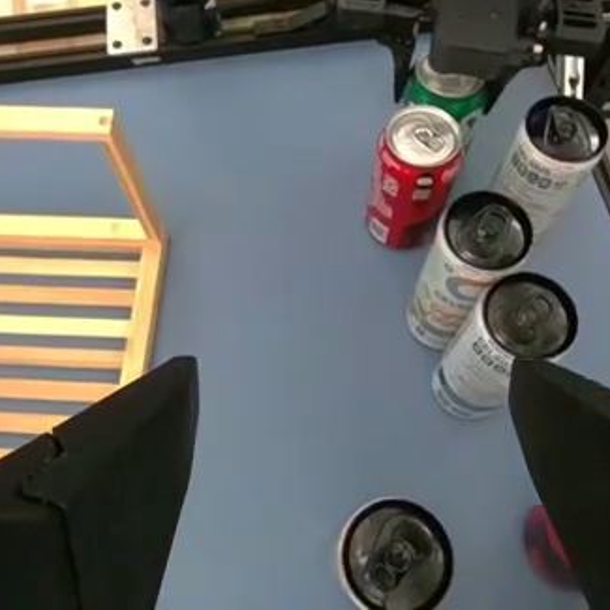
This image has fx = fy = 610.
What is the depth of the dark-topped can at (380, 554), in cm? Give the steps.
Real size: about 5.6 cm
Edge pixels: (338, 554), (451, 554)
Size in pixels = 451 - 338 = 113 px
Distance = focal length * real size / size in pixels = 610 * 5.6 / 113 = 30.2 cm
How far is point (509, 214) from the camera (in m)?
0.37
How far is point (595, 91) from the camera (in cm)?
73.6
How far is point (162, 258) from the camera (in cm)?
52.1
